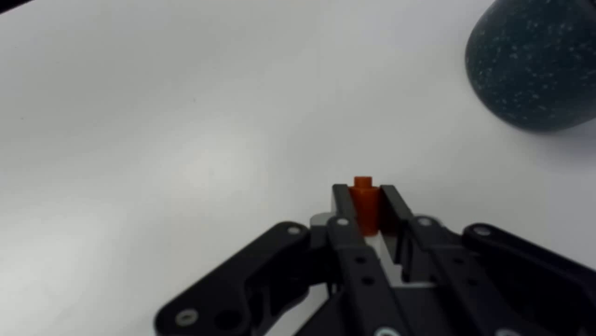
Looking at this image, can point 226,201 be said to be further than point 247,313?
Yes

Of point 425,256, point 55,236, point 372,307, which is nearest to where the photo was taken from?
point 372,307

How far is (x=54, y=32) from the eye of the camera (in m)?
0.21

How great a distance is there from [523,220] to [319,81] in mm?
153

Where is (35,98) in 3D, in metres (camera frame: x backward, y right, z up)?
(-0.205, -0.158, 0.042)

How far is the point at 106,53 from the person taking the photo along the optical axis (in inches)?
8.46

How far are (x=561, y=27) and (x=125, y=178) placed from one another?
234 mm

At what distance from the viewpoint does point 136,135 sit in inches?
8.06

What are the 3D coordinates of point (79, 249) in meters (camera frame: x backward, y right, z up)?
(-0.188, -0.121, -0.044)

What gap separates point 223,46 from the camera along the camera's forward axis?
0.22 m

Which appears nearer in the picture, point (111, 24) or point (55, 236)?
point (55, 236)

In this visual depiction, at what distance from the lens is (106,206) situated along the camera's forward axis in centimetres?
19.4

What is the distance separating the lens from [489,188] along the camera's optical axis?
21.4 cm

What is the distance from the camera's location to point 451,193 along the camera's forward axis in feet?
0.69

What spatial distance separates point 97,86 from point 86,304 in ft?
0.41

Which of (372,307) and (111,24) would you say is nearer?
(372,307)

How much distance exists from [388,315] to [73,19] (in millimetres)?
253

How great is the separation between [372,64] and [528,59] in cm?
8.8

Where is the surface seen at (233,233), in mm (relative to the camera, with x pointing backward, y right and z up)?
(-196, -38, -37)

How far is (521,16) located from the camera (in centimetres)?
17.5

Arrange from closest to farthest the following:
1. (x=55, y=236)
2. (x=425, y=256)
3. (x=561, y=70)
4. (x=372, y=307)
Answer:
(x=372, y=307)
(x=425, y=256)
(x=561, y=70)
(x=55, y=236)

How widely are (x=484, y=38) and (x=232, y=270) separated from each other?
0.20 meters

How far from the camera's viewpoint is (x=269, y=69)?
222mm
